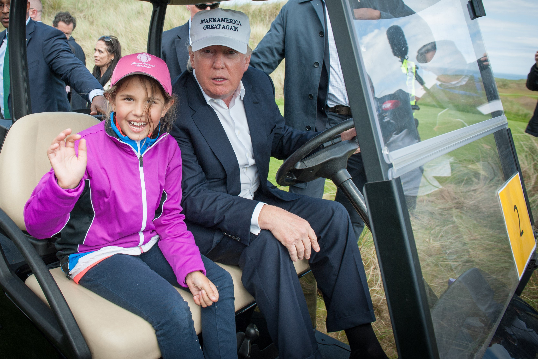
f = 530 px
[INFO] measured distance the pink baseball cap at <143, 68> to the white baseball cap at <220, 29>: 0.37m.
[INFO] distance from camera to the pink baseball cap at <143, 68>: 1.68m.
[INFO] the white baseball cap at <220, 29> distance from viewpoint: 1.90m.
